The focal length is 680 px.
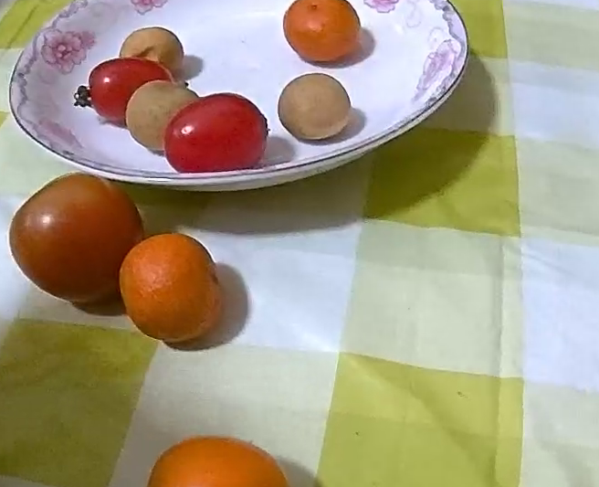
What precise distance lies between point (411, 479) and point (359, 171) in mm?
122

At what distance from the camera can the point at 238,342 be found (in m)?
0.207

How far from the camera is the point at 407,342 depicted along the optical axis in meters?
0.204

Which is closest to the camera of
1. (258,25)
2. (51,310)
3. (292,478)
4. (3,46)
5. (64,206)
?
(292,478)

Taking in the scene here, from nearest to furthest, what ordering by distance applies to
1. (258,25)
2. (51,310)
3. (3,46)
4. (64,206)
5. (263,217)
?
1. (64,206)
2. (51,310)
3. (263,217)
4. (258,25)
5. (3,46)

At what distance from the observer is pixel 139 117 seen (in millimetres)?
249

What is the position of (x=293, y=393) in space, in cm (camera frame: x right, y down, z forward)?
(-0.2, 4.3, 19.5)

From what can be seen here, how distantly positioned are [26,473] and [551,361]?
162 millimetres

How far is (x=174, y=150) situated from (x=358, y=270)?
2.91 inches

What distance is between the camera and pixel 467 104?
28.2 centimetres

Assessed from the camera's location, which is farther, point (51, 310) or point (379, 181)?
point (379, 181)

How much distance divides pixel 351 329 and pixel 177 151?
8.4 centimetres

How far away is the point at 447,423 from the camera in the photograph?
0.185m

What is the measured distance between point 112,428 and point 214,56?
18.4 centimetres

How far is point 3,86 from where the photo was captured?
0.321 metres

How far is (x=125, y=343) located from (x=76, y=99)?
0.361 feet

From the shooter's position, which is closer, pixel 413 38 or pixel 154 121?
pixel 154 121

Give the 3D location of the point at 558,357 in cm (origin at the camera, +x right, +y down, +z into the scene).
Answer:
(8.0, 3.2, 19.7)

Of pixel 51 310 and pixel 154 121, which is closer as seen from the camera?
pixel 51 310

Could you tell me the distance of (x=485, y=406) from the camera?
188 millimetres

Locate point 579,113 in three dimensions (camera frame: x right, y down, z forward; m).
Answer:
(0.121, -0.060, 0.276)

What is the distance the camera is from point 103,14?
0.310 metres

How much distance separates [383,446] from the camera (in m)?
0.181
